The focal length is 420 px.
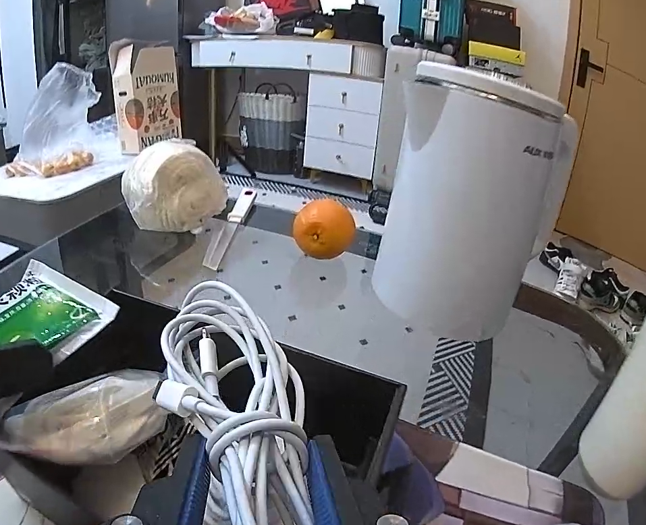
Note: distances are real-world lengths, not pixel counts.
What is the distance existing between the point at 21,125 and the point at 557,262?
354.2cm

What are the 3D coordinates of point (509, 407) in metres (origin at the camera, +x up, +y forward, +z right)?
(-0.104, 0.287, 0.150)

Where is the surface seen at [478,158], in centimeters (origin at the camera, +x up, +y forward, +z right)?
(8.1, 29.1, 11.7)

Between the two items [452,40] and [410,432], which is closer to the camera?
[410,432]

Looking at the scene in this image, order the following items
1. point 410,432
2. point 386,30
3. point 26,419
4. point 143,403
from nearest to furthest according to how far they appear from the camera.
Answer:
point 26,419 → point 143,403 → point 410,432 → point 386,30

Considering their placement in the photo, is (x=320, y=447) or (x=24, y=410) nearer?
(x=320, y=447)

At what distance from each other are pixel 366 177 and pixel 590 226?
135.5cm

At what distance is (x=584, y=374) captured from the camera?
34.1cm

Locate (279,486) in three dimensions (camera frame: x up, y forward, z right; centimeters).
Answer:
(-6.1, 10.1, -1.1)

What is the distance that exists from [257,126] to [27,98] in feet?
6.240

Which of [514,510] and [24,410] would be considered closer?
[24,410]

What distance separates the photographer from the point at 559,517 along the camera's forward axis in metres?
0.198

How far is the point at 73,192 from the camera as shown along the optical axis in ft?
2.737

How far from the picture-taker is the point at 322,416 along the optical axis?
0.207m

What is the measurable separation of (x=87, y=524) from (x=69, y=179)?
3.367 feet

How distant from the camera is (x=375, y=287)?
407mm

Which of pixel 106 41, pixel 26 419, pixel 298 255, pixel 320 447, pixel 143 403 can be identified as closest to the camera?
pixel 320 447

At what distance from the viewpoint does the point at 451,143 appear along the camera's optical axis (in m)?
0.297

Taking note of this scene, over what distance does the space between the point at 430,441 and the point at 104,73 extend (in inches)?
105.25

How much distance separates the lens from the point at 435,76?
0.292 m

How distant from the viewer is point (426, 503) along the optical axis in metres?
0.204

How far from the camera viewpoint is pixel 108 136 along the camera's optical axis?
1146mm

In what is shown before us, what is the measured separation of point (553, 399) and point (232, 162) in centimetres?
226.2
